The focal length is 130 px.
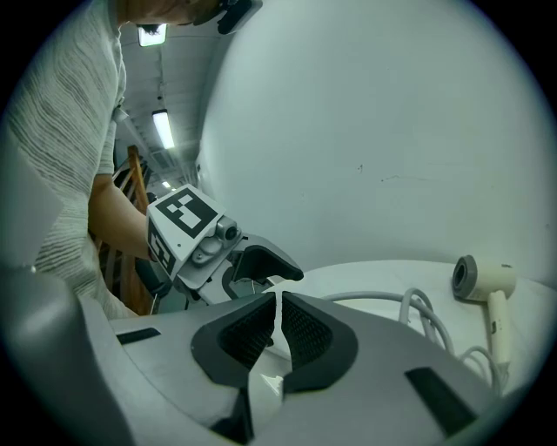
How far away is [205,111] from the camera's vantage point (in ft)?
4.028

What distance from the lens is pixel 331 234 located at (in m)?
0.456

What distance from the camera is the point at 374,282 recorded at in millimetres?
214

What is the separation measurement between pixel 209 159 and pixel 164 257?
189.3 centimetres

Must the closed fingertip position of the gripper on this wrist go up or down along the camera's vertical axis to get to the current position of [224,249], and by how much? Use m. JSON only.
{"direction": "up", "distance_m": 0.021}

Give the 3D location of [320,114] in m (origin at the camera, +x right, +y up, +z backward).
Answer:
(0.130, 0.339, -0.328)

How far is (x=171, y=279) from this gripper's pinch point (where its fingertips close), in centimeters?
11.0

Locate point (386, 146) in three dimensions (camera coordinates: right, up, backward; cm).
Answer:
(25.6, 18.2, -23.2)

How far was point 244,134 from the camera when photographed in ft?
2.320

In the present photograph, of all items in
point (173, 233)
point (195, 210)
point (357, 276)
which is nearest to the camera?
point (173, 233)

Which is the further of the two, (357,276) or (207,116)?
(207,116)

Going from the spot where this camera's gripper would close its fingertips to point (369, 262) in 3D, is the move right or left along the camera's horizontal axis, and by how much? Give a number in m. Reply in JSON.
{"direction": "right", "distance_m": 0.224}

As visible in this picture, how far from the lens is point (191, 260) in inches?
4.77

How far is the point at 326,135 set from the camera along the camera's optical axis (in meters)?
0.344

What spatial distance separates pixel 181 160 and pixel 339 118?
3.332 meters

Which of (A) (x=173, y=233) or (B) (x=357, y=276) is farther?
(B) (x=357, y=276)

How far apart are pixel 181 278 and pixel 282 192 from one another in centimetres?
55.2

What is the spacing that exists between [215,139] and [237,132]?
0.617m

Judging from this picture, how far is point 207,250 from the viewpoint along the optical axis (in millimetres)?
130

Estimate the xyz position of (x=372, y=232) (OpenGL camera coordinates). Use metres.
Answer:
(0.268, -0.024, -0.331)

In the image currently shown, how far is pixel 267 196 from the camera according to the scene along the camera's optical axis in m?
0.721

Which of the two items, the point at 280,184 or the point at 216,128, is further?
the point at 216,128

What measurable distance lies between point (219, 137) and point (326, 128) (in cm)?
113.2

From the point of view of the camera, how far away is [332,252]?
47.2 cm

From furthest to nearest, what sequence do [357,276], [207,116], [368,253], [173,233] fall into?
[207,116]
[368,253]
[357,276]
[173,233]

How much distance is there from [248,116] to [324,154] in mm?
555

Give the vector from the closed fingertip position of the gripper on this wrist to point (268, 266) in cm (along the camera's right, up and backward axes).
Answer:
(-0.9, -1.4, -9.4)
